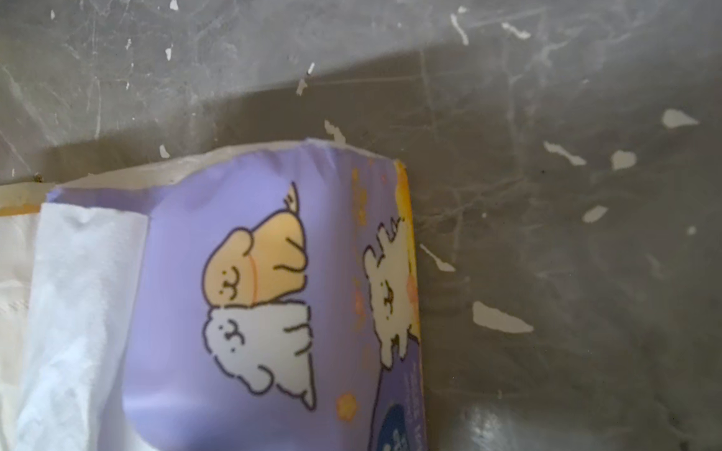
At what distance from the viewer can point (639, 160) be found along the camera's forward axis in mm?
111

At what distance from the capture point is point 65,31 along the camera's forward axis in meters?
0.202

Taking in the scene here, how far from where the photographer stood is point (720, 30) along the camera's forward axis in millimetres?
104

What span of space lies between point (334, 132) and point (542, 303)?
80mm

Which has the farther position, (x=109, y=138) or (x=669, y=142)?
(x=109, y=138)

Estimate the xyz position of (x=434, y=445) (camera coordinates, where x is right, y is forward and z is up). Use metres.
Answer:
(0.023, 0.134, -0.066)

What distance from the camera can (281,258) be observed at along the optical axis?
8.2 centimetres

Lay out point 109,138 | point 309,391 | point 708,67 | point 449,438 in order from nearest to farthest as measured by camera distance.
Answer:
1. point 309,391
2. point 708,67
3. point 449,438
4. point 109,138

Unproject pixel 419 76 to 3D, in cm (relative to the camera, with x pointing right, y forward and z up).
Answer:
(1.7, 13.1, 4.2)

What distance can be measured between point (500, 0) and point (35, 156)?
24.2cm

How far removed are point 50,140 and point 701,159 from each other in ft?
0.886

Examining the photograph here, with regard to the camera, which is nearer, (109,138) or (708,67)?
(708,67)

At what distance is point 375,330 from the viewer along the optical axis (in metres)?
0.097

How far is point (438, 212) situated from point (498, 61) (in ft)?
0.138

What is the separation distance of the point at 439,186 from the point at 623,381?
68 mm

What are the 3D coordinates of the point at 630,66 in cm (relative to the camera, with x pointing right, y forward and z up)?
(6.5, 11.1, 3.6)

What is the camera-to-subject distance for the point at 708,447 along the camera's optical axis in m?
0.107

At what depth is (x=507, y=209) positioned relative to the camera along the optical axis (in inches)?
4.85

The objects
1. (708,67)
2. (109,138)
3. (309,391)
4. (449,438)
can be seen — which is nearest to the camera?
(309,391)

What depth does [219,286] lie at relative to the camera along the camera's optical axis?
8.2 centimetres

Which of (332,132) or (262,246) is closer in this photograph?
(262,246)

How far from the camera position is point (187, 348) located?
8.2 centimetres

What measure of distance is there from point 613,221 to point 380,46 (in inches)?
3.18
